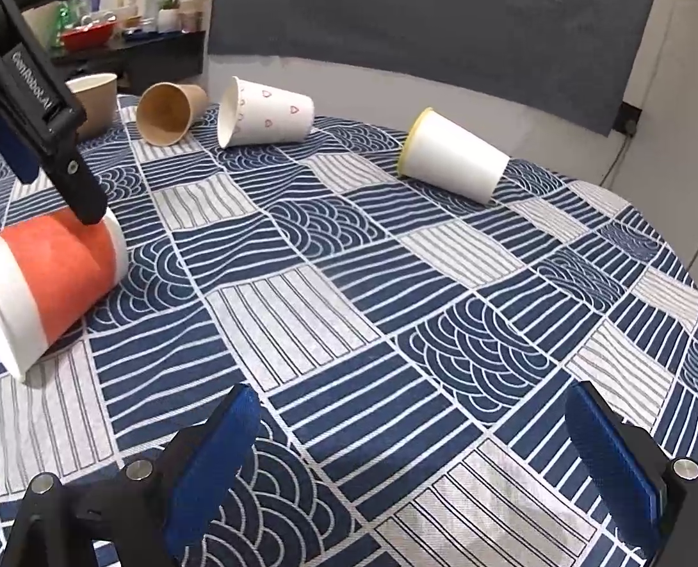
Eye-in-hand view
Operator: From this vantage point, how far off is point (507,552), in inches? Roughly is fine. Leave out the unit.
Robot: 5
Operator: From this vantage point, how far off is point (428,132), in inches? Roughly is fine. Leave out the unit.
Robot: 13
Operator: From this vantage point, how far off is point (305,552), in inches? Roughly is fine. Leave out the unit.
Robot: 5
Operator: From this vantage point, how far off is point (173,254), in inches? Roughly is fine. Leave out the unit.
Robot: 10
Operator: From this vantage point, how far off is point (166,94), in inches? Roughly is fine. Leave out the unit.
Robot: 14
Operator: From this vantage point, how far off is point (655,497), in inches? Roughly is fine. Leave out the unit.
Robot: 2
